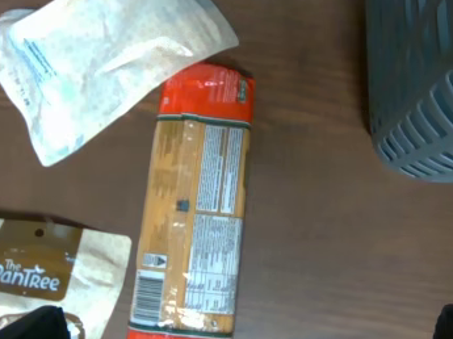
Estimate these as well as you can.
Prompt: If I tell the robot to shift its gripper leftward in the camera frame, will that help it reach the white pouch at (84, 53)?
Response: yes

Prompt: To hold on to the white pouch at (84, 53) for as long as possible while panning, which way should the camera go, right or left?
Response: left

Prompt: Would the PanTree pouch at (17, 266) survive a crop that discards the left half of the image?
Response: no

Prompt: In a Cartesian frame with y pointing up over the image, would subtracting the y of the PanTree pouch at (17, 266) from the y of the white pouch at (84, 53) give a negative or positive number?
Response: positive

